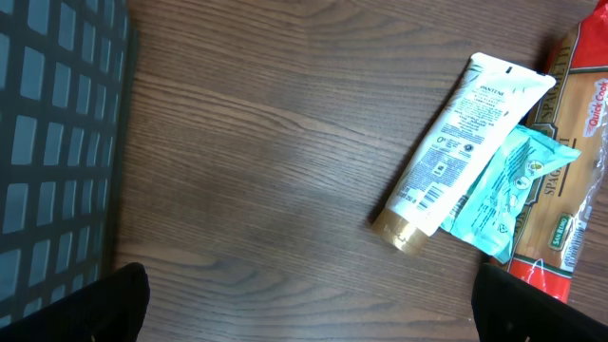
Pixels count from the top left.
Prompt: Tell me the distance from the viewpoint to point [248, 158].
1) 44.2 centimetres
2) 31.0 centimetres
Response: 2) 31.0 centimetres

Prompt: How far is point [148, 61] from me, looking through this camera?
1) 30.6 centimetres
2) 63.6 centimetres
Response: 1) 30.6 centimetres

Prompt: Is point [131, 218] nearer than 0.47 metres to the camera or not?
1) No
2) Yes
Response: 2) Yes

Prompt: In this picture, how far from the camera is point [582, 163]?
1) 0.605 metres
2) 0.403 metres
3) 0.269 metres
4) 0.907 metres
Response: 3) 0.269 metres

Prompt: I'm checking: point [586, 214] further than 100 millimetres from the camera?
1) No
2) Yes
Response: 2) Yes

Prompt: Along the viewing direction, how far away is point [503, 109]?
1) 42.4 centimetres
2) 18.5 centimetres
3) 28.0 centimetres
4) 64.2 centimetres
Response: 3) 28.0 centimetres

